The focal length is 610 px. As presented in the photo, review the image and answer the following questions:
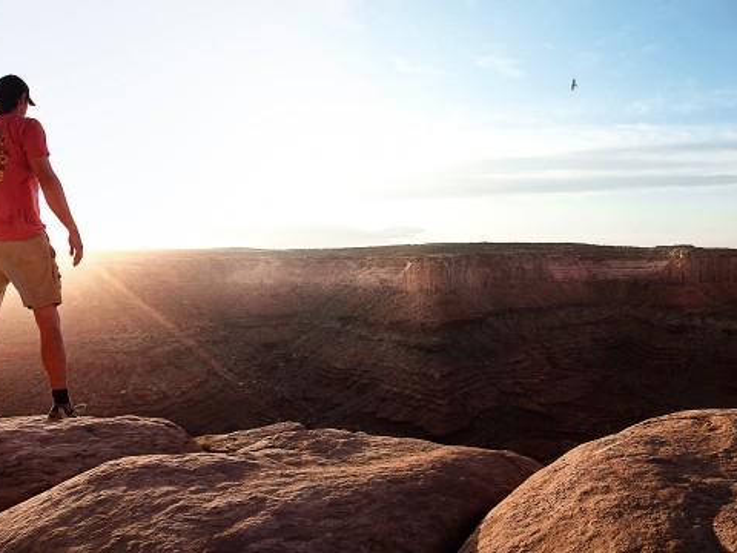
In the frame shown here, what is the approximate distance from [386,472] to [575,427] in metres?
20.8

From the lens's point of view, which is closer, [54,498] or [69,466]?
[54,498]

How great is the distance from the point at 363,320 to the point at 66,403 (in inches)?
853

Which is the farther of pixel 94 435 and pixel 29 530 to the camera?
pixel 94 435

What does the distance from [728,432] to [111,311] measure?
73.9 ft

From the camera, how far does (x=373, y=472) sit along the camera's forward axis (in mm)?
2934

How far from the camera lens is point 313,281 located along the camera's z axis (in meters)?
28.2

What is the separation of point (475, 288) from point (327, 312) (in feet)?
23.0

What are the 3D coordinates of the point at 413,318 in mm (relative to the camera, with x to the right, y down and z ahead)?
(1873, 1765, 25458)

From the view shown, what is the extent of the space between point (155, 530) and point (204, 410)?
1739cm

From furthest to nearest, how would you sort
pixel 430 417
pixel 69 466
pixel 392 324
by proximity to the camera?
pixel 392 324, pixel 430 417, pixel 69 466

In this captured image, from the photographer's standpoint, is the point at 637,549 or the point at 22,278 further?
the point at 22,278

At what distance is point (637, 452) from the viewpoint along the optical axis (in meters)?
2.60

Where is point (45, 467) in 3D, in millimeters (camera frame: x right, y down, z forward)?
(-1794, 1062, 3317)

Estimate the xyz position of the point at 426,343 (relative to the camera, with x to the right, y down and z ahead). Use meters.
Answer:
(2.27, 2.66, 24.27)

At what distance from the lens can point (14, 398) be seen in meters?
16.6

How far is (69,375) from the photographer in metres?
18.6

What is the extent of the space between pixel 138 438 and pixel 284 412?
16657 millimetres

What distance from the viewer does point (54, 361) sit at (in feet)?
13.1

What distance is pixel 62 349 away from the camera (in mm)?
4034

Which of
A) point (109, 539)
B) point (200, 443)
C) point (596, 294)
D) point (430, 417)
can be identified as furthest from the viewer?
point (596, 294)

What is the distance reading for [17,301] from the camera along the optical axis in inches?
808

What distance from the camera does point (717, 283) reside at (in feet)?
102
